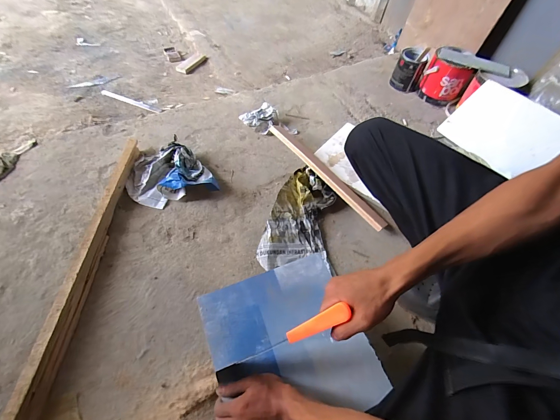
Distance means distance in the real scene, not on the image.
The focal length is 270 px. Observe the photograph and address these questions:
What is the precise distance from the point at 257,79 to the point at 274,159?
0.518m

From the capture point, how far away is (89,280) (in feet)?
2.043

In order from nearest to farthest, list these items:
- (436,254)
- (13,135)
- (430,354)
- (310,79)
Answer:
(436,254)
(430,354)
(13,135)
(310,79)

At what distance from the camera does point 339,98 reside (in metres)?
1.111

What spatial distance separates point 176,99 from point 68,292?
79.1 centimetres

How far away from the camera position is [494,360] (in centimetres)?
33.7

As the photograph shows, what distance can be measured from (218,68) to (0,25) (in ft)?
3.309

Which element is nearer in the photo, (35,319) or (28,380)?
(28,380)

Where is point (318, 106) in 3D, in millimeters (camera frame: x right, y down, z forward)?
(149, -406, 1079)

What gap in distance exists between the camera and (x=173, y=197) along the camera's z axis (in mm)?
752

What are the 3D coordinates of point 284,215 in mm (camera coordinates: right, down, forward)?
(11, 14, 737)

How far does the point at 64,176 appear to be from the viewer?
0.776 m

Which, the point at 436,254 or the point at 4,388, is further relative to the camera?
the point at 4,388

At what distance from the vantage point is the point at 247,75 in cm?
118.2

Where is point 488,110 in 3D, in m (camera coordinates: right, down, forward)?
(0.705, -0.337, 0.932)

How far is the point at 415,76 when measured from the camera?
1.117 m

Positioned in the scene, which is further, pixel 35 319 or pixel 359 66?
pixel 359 66

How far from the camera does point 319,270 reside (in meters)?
0.579

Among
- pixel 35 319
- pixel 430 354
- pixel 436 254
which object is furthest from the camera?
pixel 35 319

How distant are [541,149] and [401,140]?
0.652 m

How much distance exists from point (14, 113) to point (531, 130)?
5.666ft

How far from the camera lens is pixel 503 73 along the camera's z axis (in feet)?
3.249

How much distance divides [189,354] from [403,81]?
4.095ft
